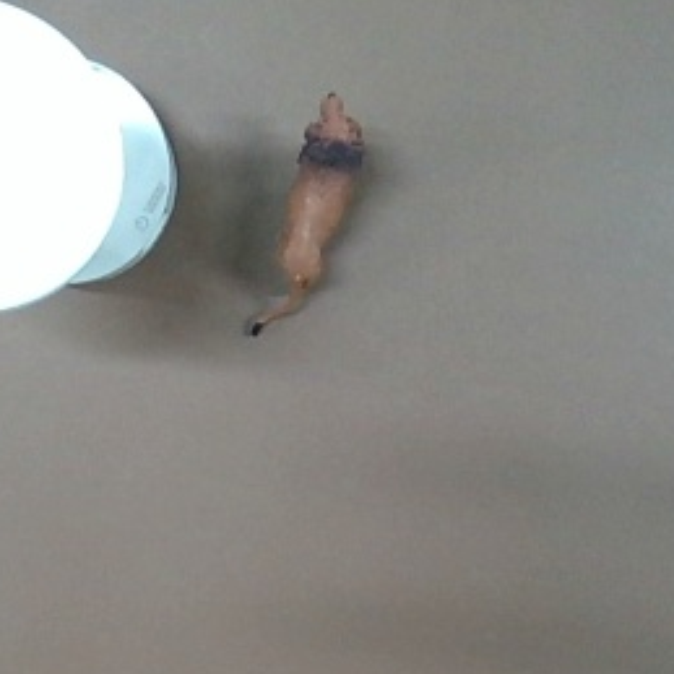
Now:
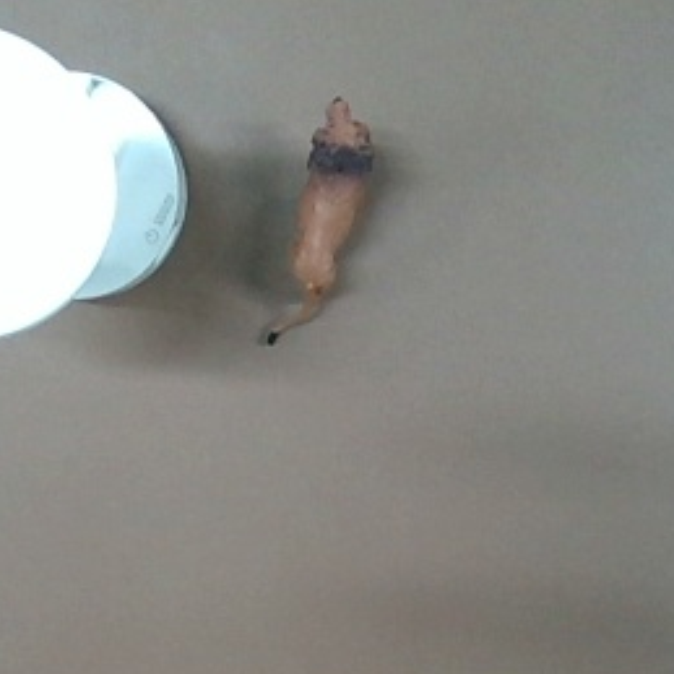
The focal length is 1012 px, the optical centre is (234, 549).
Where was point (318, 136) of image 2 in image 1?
[311, 130]
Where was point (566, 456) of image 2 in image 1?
[539, 454]
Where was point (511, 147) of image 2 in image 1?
[495, 150]
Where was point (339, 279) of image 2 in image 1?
[325, 273]
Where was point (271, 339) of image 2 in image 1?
[256, 330]
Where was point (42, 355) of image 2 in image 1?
[27, 339]
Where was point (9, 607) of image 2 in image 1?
out of view
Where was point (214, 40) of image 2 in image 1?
[208, 33]
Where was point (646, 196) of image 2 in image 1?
[623, 203]
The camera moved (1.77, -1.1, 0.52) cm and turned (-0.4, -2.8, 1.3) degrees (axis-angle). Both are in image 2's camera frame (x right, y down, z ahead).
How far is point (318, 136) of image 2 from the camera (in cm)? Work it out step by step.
In image 1: (311, 130)
Lens distortion: small
With the camera's turn undone = (311, 130) rotated by (0.4, 2.8, -1.3) degrees = (352, 117)
Disparity in x = 352 - 318 = 34 px
Pixels from centre = 352 - 234 = 118 px
Depth = (focal length * move right - pixels from centre * move ahead) / disparity = (1012 * 1.77 - 118 * 0.52) / 34 = (1791.24 - 61.36) / 34 = 1729.88 / 34 = 50.9 cm
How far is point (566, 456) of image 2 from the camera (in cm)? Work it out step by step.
In image 1: (539, 454)
Lens distortion: small
With the camera's turn undone = (539, 454) rotated by (0.4, 2.8, -1.3) degrees = (592, 438)
Disparity in x = 592 - 566 = 26 px
Pixels from centre = 592 - 234 = 358 px
Depth = (focal length * move right - pixels from centre * move ahead) / disparity = (1012 * 1.77 - 358 * 0.52) / 26 = (1791.24 - 186.16) / 26 = 1605.08 / 26 = 61.7 cm
